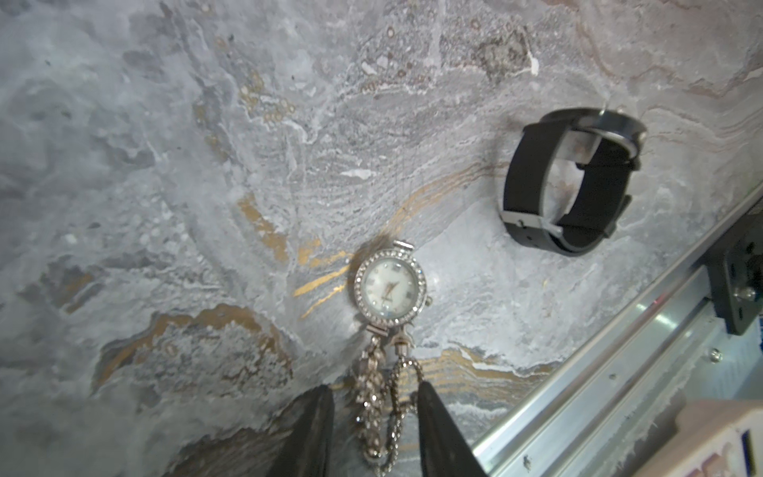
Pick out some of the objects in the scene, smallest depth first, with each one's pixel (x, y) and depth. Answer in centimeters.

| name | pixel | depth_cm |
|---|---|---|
| silver bracelet watch | [390, 287] | 9.5 |
| black strap watch | [618, 139] | 10.0 |

